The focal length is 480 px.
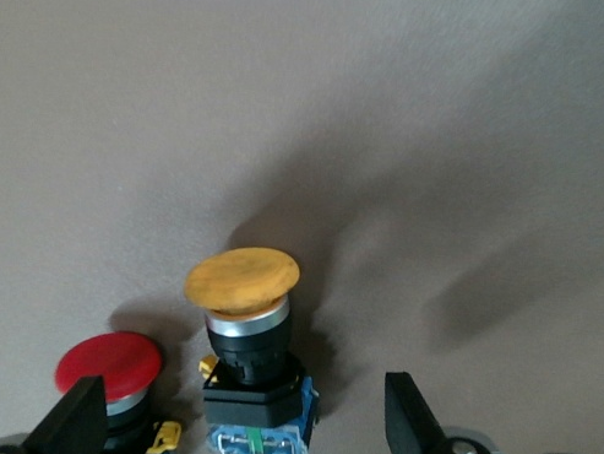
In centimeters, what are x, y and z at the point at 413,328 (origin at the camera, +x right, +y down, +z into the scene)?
(4.1, 3.7, 17.8)

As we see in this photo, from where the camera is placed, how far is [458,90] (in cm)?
15.1

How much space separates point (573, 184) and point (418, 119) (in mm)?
53

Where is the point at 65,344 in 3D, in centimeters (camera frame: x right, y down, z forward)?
(-10.9, 5.4, 21.4)

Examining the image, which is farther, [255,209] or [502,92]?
[255,209]

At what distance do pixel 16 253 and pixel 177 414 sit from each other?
0.334ft

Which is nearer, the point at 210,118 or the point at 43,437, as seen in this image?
the point at 43,437

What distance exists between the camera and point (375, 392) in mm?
190

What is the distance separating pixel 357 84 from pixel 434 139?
0.03 m

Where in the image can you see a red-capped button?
(109, 371)

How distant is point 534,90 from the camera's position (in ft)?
0.48

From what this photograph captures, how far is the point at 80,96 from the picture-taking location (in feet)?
0.58

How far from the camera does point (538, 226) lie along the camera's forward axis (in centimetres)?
15.9

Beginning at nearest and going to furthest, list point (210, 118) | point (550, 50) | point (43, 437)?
point (43, 437) < point (550, 50) < point (210, 118)

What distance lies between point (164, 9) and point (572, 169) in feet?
0.48

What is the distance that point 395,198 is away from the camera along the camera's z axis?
166mm

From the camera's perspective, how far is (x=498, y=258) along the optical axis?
16.5 centimetres

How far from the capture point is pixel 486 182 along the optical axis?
158mm
